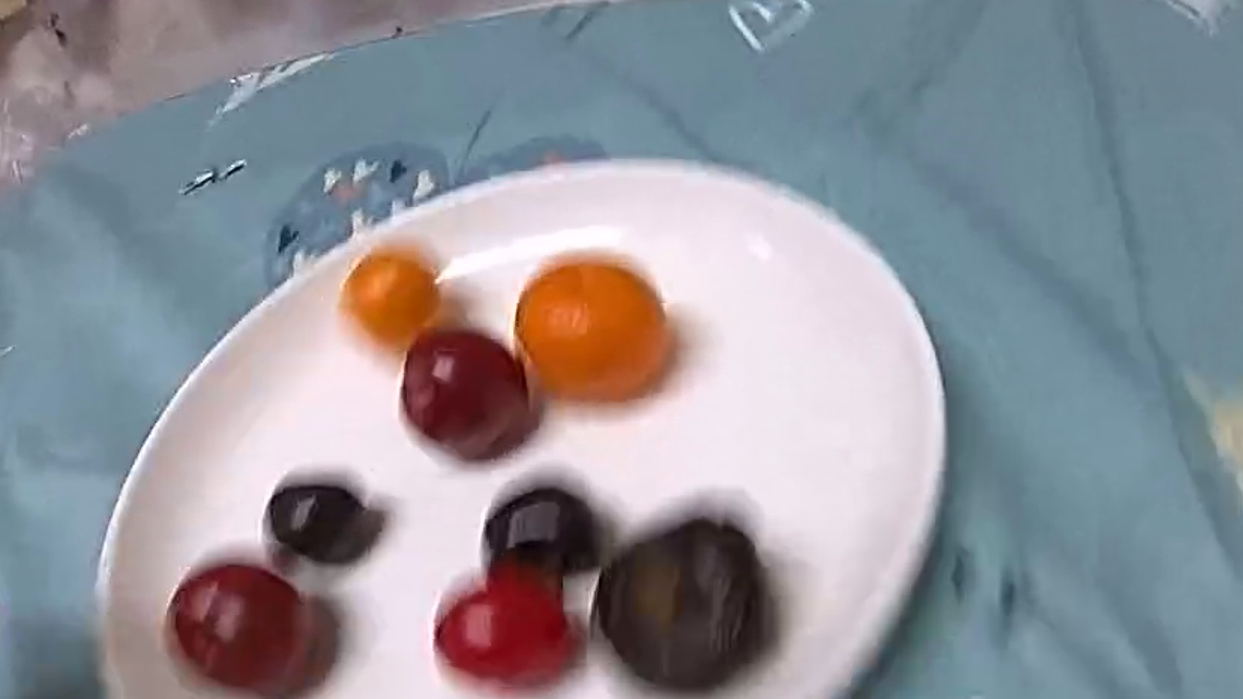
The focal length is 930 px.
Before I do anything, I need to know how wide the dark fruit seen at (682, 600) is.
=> Around 4.0 centimeters.
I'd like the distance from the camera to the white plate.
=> Around 25.8 centimeters.
